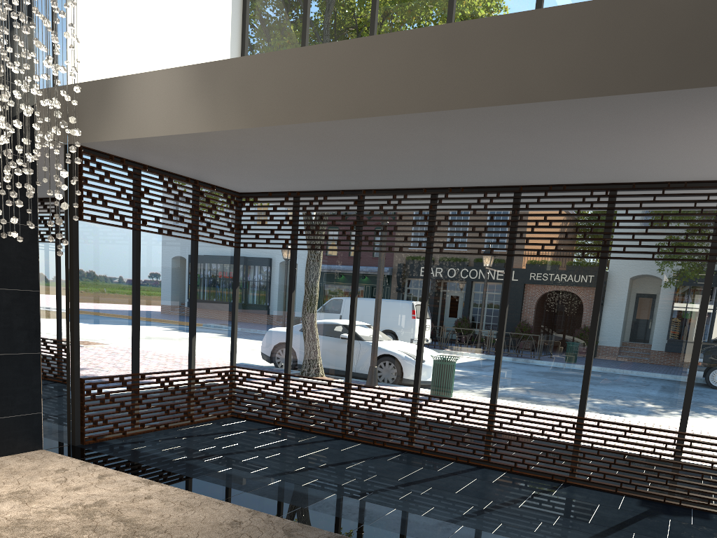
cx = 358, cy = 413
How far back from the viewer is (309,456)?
245 inches

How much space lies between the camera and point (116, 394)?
635 cm

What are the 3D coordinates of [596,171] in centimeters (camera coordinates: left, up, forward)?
(-198, 201, 502)

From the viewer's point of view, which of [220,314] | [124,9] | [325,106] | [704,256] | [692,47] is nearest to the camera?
[692,47]

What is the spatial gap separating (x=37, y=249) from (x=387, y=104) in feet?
11.2

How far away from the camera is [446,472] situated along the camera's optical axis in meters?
6.00

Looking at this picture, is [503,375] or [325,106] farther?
[503,375]

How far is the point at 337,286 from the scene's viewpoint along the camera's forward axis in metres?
6.95

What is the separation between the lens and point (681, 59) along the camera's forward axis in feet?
10.3

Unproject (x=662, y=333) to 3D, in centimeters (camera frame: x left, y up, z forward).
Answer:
(-271, 72, 539)

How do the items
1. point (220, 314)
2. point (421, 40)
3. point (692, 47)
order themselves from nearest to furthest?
point (692, 47) < point (421, 40) < point (220, 314)

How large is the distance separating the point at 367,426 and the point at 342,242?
2116 millimetres

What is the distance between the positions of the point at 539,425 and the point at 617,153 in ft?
8.44

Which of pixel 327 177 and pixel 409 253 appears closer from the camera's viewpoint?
pixel 327 177

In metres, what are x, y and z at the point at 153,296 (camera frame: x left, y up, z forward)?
(2.23, 1.28, 6.58)

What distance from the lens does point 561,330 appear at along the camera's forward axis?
5809mm

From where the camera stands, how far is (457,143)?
4.47 metres

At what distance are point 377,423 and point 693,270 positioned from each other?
11.3ft

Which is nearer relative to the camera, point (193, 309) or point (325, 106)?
point (325, 106)

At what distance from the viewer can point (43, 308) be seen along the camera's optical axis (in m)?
5.51

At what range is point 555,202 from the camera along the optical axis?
5617mm

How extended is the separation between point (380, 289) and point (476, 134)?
259 cm

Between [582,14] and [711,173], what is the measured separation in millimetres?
2159
